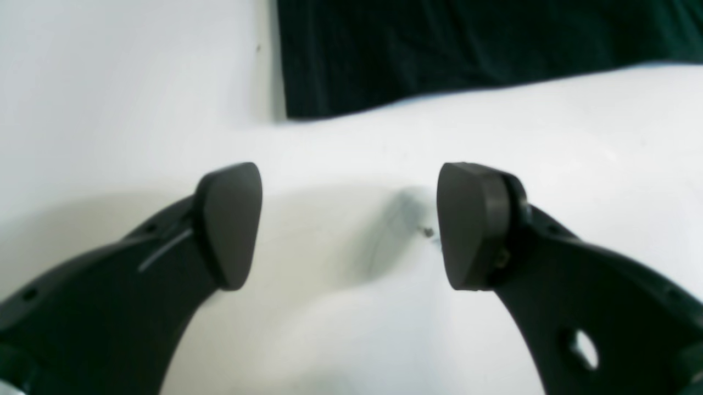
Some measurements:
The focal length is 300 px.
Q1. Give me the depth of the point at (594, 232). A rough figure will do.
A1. Roughly 5 inches from the viewpoint.

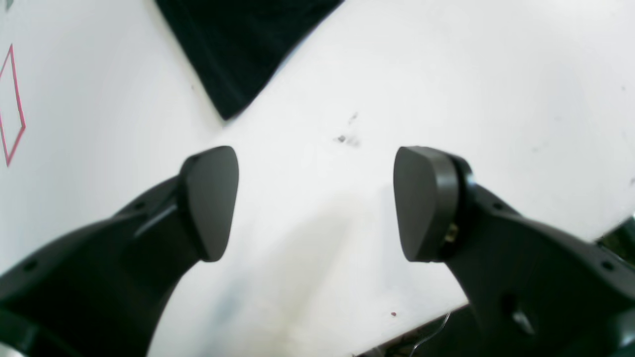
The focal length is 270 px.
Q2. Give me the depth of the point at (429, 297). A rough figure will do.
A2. Roughly 5 inches from the viewpoint.

